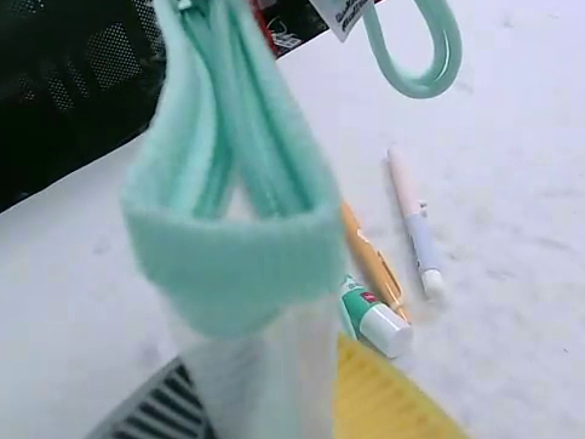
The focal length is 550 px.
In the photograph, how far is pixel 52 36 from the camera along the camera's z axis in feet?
1.897

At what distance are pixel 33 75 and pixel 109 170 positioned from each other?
21.3 centimetres

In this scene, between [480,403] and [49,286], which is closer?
[480,403]

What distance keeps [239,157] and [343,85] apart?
0.360m

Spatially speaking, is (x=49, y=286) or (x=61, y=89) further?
(x=61, y=89)

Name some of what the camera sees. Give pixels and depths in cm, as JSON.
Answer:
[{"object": "white pen", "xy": [414, 224], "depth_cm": 33.1}, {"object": "green-and-white stick", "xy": [372, 319], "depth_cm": 27.8}, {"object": "orange pen", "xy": [372, 263], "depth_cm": 31.5}]

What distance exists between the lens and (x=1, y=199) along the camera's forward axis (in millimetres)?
660

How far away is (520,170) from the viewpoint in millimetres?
352

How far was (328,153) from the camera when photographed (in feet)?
1.342

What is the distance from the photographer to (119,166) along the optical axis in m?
0.461

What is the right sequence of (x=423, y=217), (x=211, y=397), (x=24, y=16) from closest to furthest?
(x=211, y=397), (x=423, y=217), (x=24, y=16)

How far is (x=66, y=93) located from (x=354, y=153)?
0.394m

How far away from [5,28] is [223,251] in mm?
542

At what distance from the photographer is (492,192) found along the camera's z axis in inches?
13.52

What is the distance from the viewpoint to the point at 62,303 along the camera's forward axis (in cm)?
36.0

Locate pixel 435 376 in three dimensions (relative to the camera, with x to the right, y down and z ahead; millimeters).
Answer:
(69, 76, 264)

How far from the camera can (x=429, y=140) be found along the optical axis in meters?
0.394

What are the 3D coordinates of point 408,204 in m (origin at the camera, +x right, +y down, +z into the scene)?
(0.073, -0.010, 0.345)
